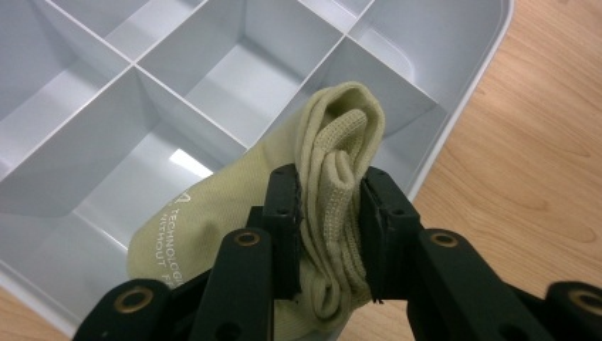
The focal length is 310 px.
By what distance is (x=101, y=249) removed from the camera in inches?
5.92

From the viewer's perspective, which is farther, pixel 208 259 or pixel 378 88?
pixel 378 88

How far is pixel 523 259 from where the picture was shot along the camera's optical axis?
203 millimetres

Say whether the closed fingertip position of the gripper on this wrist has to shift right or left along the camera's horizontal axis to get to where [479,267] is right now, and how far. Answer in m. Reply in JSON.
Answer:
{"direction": "right", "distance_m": 0.028}

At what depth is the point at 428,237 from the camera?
0.238 ft

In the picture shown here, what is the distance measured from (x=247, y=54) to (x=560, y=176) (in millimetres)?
244

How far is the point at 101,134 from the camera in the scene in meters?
0.139

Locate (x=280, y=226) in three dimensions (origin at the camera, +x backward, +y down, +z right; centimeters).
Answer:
(-7.6, 1.4, -0.5)

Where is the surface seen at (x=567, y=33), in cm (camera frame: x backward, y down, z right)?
(-27.5, -12.3, 23.9)

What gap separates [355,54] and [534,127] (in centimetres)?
16.7

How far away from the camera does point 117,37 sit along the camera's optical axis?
188 millimetres

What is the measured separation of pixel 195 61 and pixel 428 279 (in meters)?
0.162

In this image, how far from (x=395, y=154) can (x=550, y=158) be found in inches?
5.39

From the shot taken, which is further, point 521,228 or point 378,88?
point 521,228

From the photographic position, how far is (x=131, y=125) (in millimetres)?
154

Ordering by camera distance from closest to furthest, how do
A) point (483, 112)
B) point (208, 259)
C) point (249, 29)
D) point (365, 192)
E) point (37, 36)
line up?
1. point (365, 192)
2. point (208, 259)
3. point (37, 36)
4. point (249, 29)
5. point (483, 112)

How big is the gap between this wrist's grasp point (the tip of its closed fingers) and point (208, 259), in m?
0.051

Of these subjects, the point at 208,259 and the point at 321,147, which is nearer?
the point at 321,147

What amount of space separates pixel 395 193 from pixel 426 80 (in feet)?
0.545

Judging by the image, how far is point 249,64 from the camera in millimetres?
202

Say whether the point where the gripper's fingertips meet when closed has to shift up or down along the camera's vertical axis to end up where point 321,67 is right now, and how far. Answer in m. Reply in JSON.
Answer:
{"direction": "up", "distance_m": 0.062}

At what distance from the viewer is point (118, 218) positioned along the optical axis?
0.526 feet

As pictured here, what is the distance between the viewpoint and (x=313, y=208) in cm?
9.2

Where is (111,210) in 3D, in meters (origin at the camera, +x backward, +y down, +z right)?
(-0.161, 0.021, -0.099)

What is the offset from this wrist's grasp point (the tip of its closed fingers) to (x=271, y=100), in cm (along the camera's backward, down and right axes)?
(-8.6, -5.1, -2.7)

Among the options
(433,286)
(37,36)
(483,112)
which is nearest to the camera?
(433,286)

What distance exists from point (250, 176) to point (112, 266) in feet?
0.265
